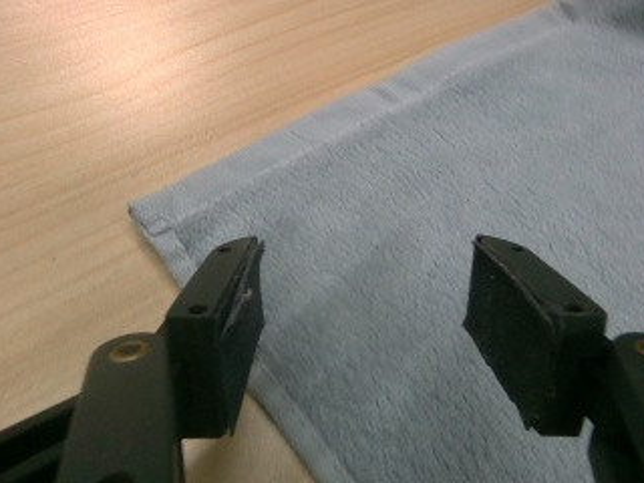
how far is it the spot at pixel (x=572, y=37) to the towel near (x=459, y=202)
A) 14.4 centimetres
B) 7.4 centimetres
A) 14.4 centimetres
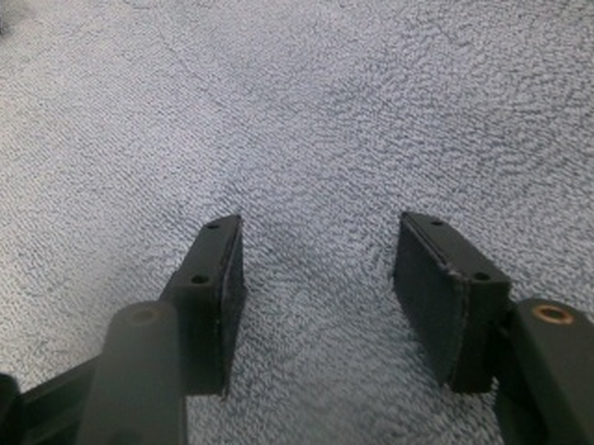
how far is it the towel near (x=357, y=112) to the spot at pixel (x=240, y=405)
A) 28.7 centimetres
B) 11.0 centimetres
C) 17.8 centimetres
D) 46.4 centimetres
B) 11.0 centimetres
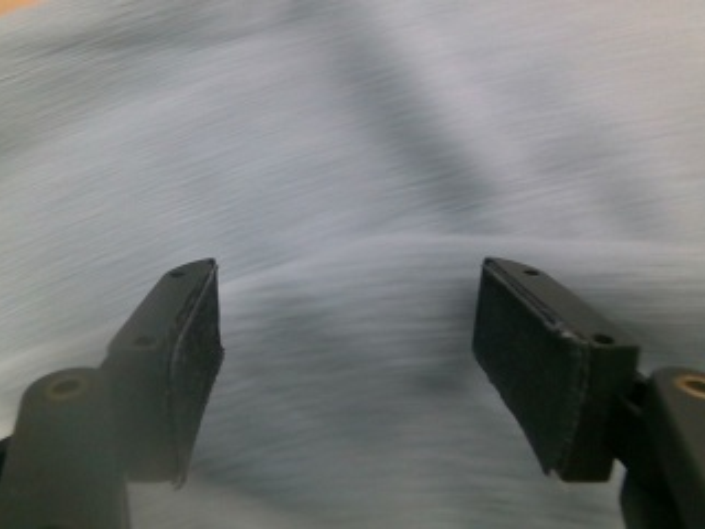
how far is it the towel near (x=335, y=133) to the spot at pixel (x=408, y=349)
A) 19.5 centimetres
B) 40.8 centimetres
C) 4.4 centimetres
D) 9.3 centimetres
D) 9.3 centimetres
